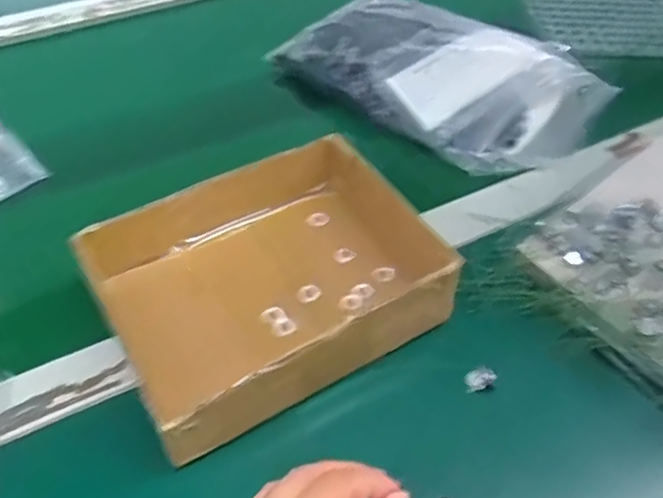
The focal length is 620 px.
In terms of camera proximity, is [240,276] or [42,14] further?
[42,14]

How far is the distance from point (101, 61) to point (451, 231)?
0.468 meters

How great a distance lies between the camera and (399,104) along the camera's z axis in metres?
0.566

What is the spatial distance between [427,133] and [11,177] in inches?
13.99

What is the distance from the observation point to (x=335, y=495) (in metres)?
0.253

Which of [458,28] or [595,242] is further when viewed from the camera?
[458,28]

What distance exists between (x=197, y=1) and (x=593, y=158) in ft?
1.451

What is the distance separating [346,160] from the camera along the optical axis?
465 mm

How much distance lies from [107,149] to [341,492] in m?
0.631

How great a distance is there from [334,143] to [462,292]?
145 mm

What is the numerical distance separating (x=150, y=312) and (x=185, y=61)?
1.235ft

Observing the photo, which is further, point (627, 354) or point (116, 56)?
point (116, 56)

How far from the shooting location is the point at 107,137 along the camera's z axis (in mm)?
766

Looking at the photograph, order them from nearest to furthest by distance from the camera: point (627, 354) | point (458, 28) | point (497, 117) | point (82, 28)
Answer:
point (627, 354) < point (497, 117) < point (458, 28) < point (82, 28)

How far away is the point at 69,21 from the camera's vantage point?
68.1 centimetres

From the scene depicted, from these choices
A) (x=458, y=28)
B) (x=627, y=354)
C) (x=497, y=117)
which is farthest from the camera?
(x=458, y=28)

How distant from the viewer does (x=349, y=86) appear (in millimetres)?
580

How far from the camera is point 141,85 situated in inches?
28.81

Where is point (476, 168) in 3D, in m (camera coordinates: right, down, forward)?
(0.127, -0.070, 0.541)

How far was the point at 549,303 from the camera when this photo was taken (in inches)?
16.96

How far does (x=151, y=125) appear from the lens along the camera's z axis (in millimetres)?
752

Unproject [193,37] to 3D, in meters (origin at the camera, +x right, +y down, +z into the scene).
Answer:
(-0.157, -0.241, 0.694)

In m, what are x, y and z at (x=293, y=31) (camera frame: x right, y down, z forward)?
(-0.042, -0.242, 0.678)
